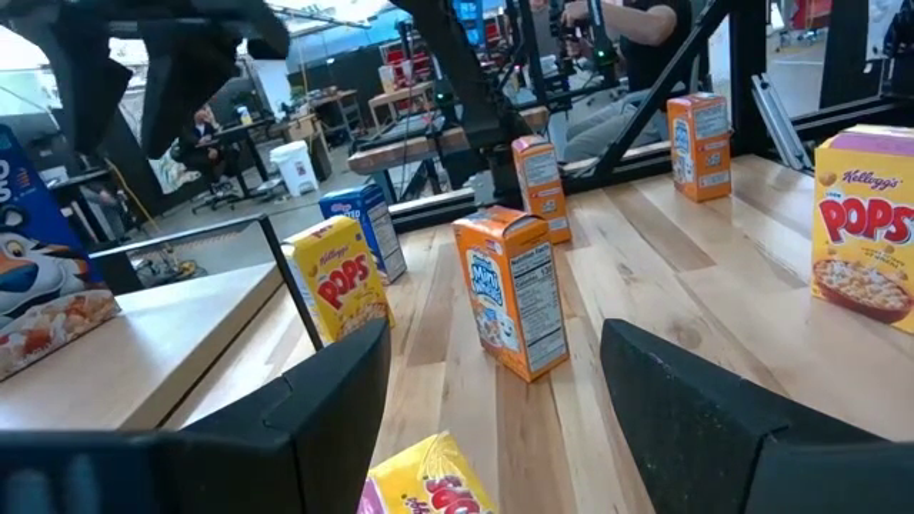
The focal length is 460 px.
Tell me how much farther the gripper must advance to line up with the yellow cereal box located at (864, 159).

about 20.4 centimetres

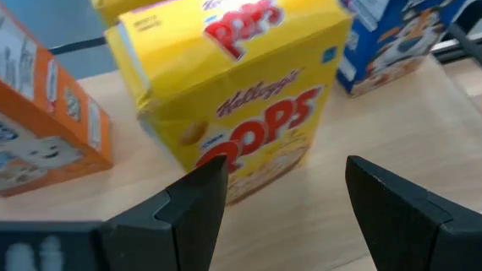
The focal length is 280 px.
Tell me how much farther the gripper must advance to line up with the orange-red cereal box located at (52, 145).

about 4.0 centimetres

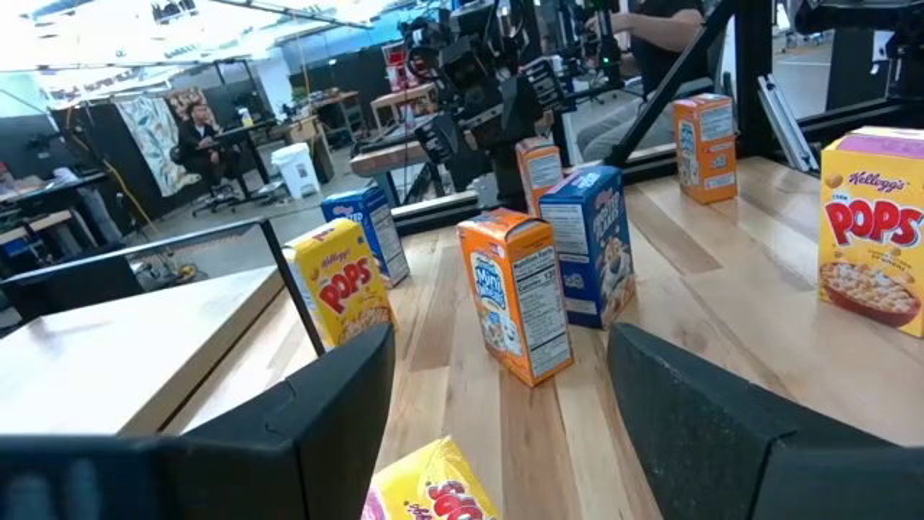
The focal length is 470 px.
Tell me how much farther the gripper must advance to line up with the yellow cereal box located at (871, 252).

about 20.2 centimetres

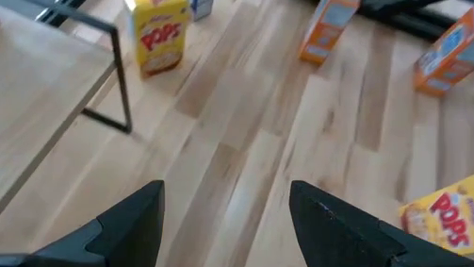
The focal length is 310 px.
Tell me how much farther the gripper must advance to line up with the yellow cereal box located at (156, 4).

about 30.9 centimetres

